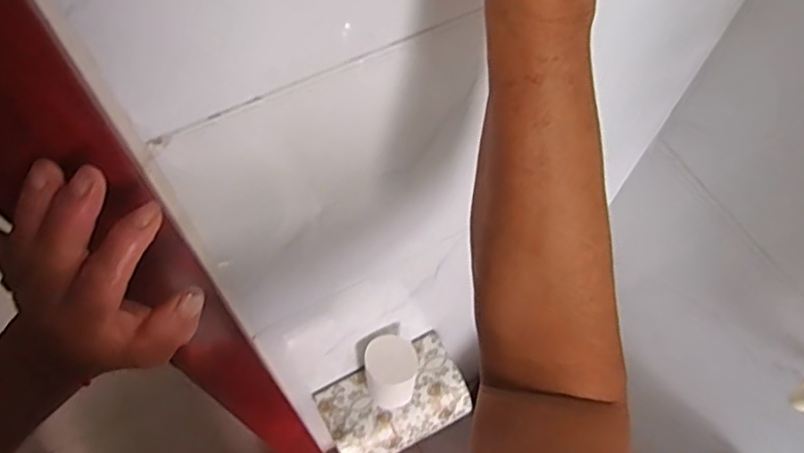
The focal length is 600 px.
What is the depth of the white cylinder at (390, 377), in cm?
79.8
